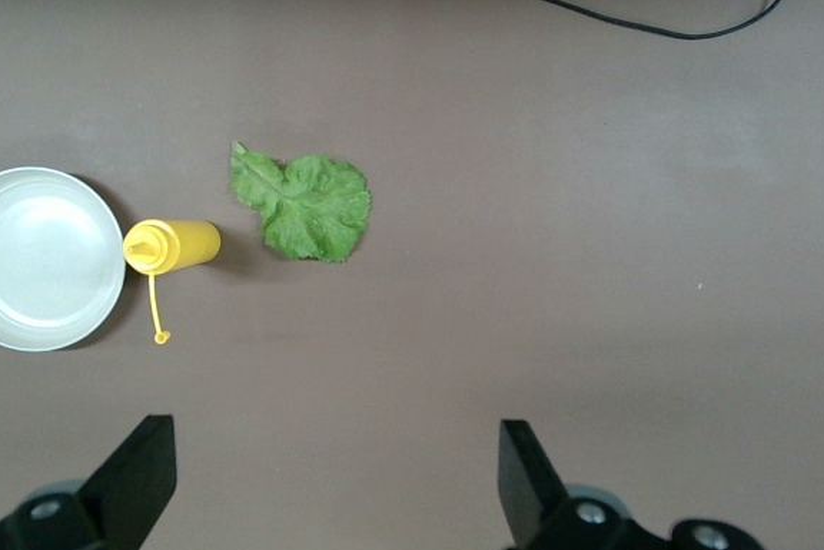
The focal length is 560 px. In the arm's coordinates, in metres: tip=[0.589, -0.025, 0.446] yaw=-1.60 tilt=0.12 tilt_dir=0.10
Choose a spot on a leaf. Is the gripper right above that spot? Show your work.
Leaf: pixel (312, 205)
Going straight down, the gripper lands at: (371, 286)
Gap right in the picture ≈ -0.063 m
Gap up in the picture ≈ 0.089 m
Picture right, in the arm's axes = (cos(yaw), sin(yaw)) = (cos(-1.60), sin(-1.60)) = (-0.029, -1.000)
Picture up, in the arm's axes = (-sin(yaw), cos(yaw)) = (1.000, -0.029)
Move = gap right × picture right + gap up × picture up = -0.063 × (-0.029, -1.000) + 0.089 × (1.000, -0.029) = (0.091, 0.060) m
New position = tip + move = (0.589, -0.025) + (0.091, 0.060) = (0.680, 0.035) m
Distance to move = √(0.091² + 0.060²) = 0.109 m
Lined up (within 0.02 m)? 0.109 ≥ 0.02, so no
